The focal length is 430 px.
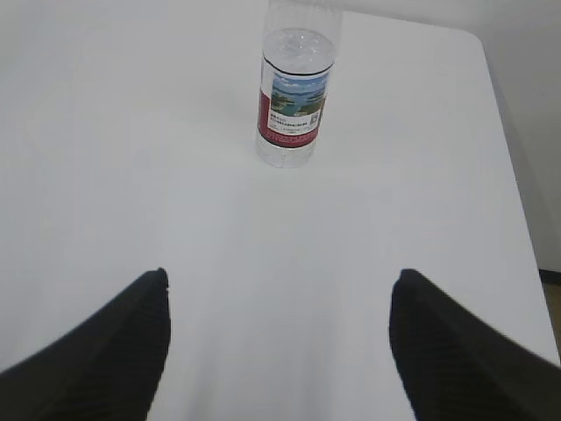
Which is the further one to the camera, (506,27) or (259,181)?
(506,27)

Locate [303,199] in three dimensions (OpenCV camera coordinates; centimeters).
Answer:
(2.1, 0.5, 42.5)

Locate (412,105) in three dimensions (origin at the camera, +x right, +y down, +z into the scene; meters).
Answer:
(0.158, -0.108, 0.525)

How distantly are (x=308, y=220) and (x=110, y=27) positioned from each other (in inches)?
14.14

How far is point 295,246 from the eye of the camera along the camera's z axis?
0.393 meters

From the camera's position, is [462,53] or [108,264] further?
[462,53]

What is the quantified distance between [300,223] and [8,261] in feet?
0.816

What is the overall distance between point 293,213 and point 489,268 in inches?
7.46

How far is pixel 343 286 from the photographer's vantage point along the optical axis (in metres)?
0.375

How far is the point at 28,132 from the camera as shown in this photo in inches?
17.11

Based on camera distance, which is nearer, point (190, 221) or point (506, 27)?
point (190, 221)

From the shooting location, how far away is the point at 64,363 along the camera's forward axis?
0.074 meters

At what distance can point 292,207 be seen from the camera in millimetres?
418

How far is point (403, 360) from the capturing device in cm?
10.7

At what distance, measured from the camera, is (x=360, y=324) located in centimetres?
35.7

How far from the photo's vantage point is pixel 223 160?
1.448ft

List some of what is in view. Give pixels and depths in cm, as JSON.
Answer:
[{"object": "bottle", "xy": [297, 88], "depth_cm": 35.6}]

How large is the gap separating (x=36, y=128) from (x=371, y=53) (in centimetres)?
41.0
